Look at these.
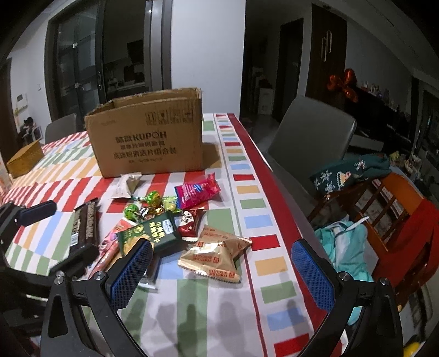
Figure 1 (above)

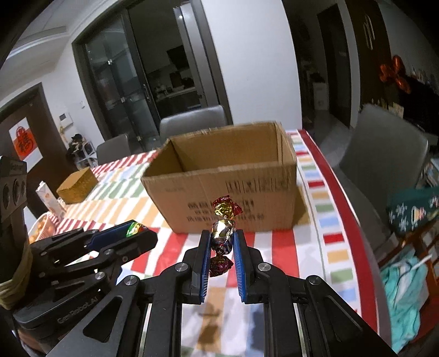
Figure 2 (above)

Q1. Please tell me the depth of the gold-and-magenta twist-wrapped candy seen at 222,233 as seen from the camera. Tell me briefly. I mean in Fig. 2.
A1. Maybe 11.2 cm.

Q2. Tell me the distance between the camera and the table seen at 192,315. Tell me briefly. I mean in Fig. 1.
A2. Close to 14.2 cm.

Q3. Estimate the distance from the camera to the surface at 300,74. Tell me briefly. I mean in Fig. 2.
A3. 262.8 cm, roughly.

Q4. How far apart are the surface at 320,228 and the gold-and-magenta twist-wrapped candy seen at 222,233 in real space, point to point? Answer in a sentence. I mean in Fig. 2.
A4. It comes to 24.3 cm.

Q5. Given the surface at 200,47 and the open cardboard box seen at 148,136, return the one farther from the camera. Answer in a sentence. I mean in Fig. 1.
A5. The surface at 200,47 is further away.

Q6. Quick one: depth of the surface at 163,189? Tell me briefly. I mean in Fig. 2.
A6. Depth: 24.5 cm.

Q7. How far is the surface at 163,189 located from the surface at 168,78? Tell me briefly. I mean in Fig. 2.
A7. ~391.2 cm

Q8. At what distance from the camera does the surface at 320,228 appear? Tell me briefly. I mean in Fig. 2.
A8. Depth: 26.8 cm.

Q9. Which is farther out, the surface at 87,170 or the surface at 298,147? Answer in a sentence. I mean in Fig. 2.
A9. The farther one is the surface at 87,170.

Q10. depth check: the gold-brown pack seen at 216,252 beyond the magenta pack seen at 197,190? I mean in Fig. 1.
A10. no

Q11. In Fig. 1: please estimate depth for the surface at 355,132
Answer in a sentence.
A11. It's roughly 201.1 cm from the lens.

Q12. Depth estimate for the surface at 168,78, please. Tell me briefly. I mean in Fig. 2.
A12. Roughly 306.1 cm.

